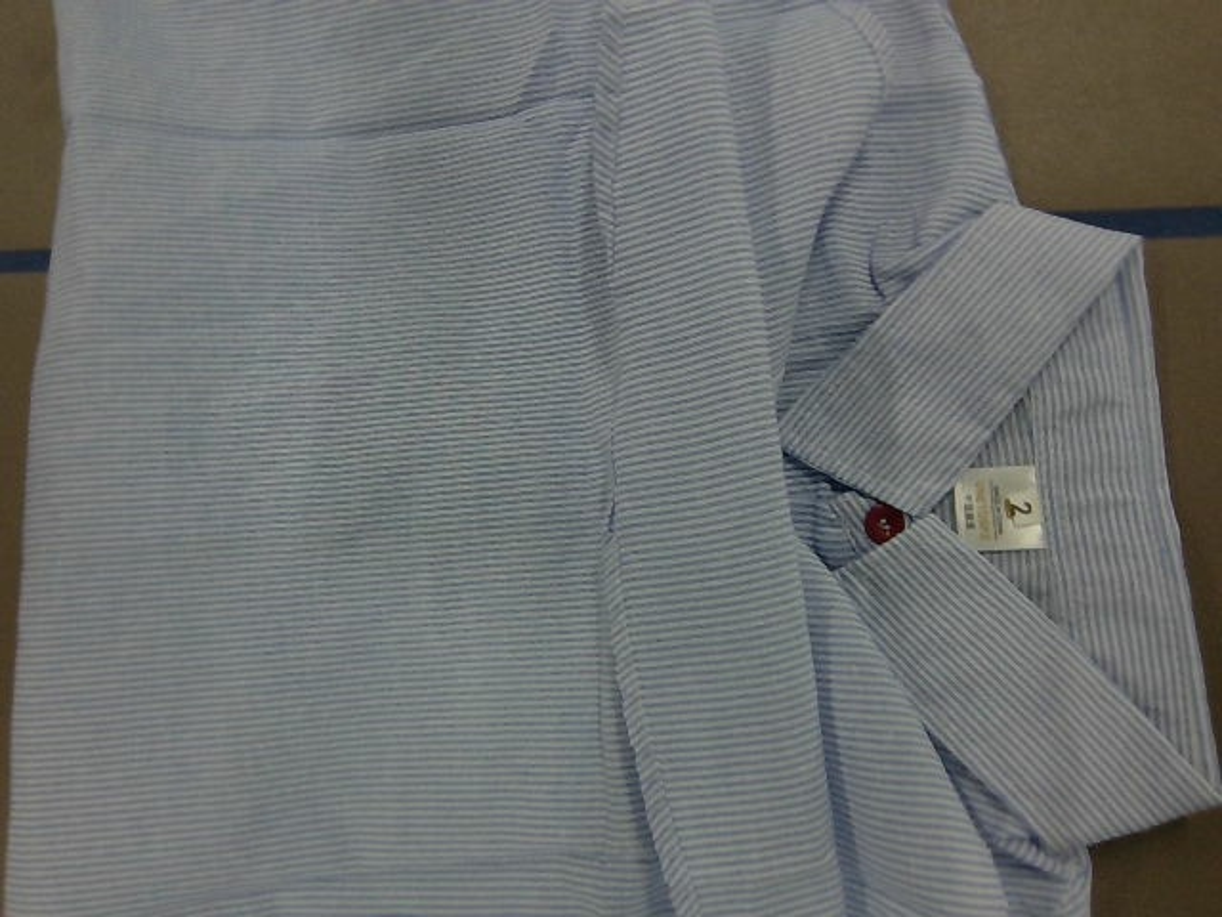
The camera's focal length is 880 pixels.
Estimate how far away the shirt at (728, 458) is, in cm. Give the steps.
Physical span ~ 39.4 cm
Edge pixels: (29, 458), (1161, 458)
Apparent span = 1161 - 29 = 1132 px
Distance from the camera = focal length * physical span / apparent span = 880 * 39.4 / 1132 = 30.6 cm
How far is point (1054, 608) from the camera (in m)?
0.267
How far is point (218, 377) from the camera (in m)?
0.323
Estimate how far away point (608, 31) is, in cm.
29.9
